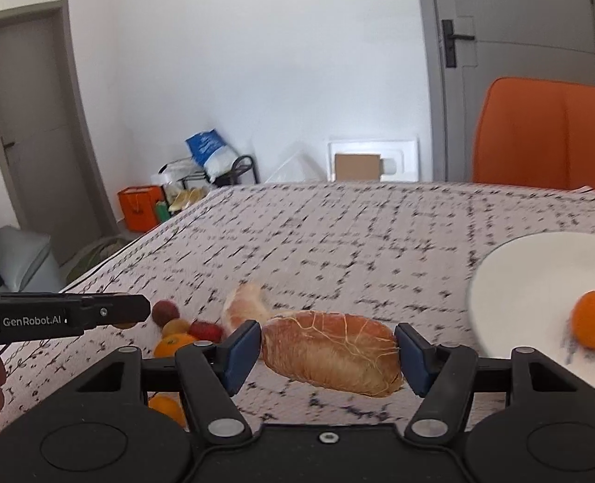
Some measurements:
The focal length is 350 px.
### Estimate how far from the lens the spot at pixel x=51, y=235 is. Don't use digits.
two hundred sixteen centimetres

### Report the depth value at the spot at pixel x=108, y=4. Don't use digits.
one hundred eighty-eight centimetres

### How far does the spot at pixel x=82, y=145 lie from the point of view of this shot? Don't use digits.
two hundred twenty-four centimetres

